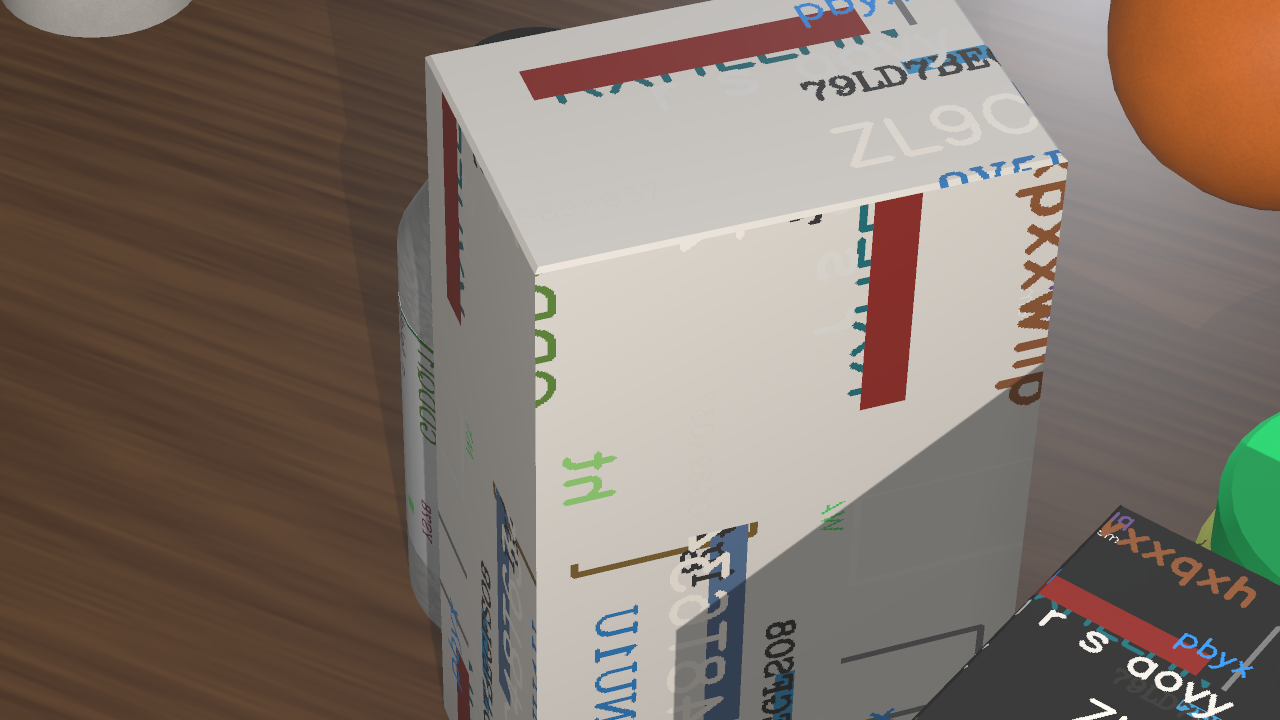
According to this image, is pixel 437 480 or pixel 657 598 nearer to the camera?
pixel 657 598

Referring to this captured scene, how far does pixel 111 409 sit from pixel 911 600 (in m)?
0.21

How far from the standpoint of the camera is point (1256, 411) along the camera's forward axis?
0.80 m

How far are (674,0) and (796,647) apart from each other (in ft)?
0.95

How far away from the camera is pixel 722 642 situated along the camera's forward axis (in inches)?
25.75

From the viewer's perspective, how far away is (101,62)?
89.1cm

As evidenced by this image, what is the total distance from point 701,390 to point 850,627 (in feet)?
0.24

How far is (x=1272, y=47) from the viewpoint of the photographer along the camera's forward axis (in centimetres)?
80.4

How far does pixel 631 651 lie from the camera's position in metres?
0.65

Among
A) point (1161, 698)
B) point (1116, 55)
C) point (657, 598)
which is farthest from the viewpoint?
point (1116, 55)

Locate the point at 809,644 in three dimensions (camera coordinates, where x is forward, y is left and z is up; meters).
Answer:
(0.663, -0.031, -0.052)

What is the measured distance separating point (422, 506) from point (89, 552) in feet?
0.26

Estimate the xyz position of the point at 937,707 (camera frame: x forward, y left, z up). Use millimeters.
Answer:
(456, -37, -43)

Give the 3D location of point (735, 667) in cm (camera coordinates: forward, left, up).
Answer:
(66.0, -1.7, -5.6)

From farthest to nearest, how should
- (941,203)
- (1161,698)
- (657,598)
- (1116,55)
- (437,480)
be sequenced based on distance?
(1116,55)
(437,480)
(657,598)
(941,203)
(1161,698)

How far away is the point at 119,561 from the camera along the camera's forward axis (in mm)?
762

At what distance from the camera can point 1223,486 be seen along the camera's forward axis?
619 mm

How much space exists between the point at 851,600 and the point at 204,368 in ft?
0.67

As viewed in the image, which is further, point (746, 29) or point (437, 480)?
point (437, 480)

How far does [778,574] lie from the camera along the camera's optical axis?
647mm

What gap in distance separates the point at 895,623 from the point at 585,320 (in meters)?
0.11

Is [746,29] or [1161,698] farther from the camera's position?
[746,29]

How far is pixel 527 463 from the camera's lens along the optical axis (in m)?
0.61
